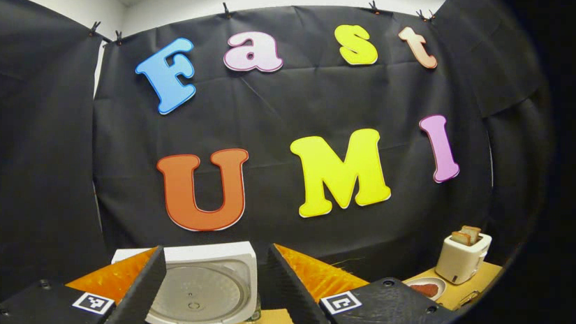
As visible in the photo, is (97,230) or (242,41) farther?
(242,41)

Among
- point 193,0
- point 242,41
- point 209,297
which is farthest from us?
point 193,0

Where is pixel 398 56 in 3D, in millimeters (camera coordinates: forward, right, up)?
(852, 570, 533)

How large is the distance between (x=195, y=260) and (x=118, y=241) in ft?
1.986

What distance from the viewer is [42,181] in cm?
34.9

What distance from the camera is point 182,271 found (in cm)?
26.5

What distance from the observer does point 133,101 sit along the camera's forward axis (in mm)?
682

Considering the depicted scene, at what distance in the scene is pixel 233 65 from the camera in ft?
2.507

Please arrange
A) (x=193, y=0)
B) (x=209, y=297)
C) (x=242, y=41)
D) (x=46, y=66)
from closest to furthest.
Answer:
(x=209, y=297), (x=46, y=66), (x=242, y=41), (x=193, y=0)

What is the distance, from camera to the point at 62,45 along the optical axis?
38.3 centimetres

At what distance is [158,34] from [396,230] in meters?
1.376

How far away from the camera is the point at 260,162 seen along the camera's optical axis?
2.440ft

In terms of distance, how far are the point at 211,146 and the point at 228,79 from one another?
30.1 cm

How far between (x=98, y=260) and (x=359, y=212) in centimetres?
94.9

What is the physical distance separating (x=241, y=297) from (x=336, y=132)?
0.665 meters

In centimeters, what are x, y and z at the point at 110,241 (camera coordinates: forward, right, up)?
(57.0, -61.5, -35.5)

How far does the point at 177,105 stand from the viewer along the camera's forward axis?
0.719 metres

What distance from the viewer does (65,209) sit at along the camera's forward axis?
1.373 feet

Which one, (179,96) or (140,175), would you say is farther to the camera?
(179,96)

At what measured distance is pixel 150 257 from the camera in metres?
0.110

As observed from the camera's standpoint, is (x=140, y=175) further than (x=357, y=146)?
No

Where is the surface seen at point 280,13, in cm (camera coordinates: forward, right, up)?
(81.2, 2.1, 76.3)

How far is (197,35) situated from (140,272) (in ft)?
3.309
